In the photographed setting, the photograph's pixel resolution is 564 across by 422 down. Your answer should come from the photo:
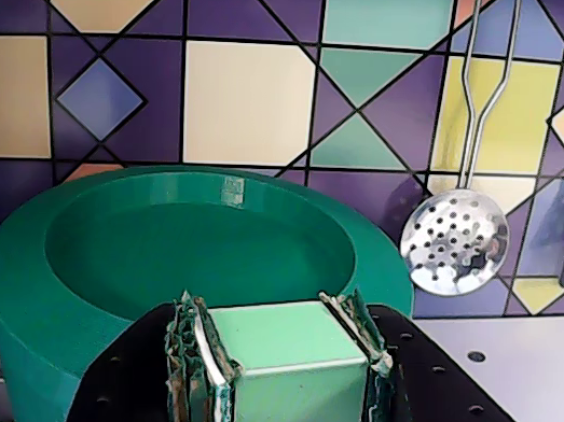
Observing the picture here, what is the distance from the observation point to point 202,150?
310 mm

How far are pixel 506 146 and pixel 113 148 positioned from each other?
0.182 meters

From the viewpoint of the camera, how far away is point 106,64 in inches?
11.47

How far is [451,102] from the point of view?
31.8 cm

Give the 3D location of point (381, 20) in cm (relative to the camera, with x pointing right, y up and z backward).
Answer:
(4.3, 8.2, -29.9)

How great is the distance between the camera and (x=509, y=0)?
0.302 meters

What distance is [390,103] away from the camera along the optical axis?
313 mm

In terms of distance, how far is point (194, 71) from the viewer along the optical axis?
297 mm

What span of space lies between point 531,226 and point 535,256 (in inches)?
0.74

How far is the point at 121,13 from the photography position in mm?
285

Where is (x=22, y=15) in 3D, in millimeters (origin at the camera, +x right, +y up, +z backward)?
(-106, 80, -280)

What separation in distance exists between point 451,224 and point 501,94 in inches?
2.56

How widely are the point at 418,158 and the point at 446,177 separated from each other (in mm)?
17

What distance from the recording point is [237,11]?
0.952ft

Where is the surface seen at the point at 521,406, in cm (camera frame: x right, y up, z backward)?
(11.0, -9.0, -31.7)

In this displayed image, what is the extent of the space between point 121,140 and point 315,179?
88mm

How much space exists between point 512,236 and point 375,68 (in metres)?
0.115

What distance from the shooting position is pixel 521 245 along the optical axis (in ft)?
1.165
